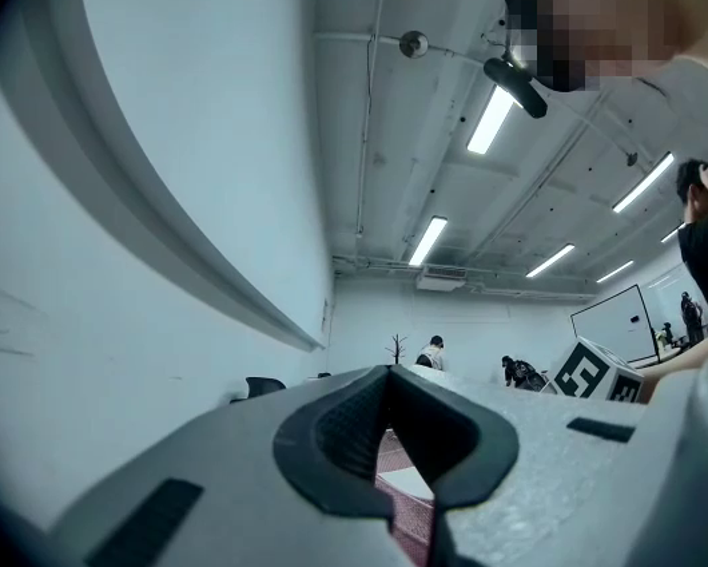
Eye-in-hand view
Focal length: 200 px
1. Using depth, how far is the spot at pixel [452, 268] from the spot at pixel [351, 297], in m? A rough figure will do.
2.3
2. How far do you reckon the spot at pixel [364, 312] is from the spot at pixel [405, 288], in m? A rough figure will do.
1.1
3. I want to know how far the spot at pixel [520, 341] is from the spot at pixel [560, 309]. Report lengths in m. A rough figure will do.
2.0
